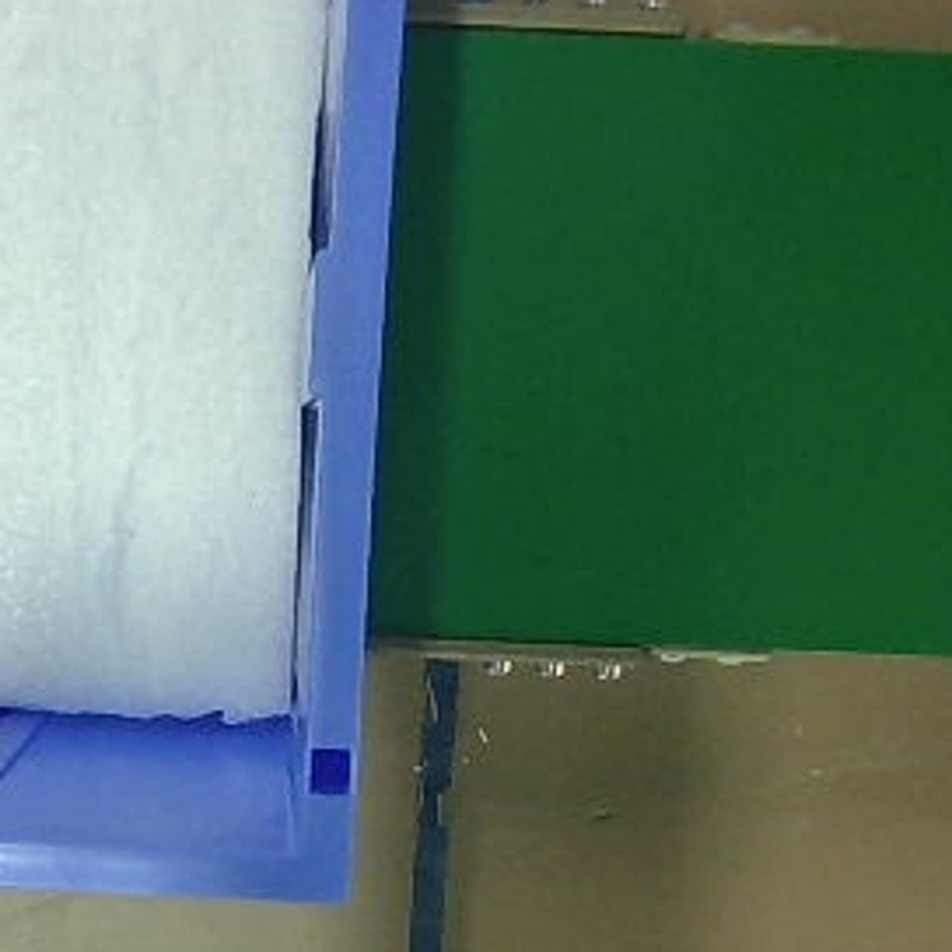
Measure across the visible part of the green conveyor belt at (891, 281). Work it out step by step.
Actual span ≈ 14.6 cm
Endpoints: (879, 650), (899, 55)
Span in pixels = √((899 - 879)² + (650 - 55)²) = 595 px
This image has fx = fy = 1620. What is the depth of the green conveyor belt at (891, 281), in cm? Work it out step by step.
Distance = focal length · actual span / span in pixels = 1620 · 14.6 / 595 = 39.8 cm
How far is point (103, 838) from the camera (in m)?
0.361
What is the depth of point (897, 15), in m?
0.462
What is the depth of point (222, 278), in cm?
43.7
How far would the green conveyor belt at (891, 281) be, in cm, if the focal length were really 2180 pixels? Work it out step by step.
Distance = focal length · actual span / span in pixels = 2180 · 14.6 / 595 = 53.5 cm
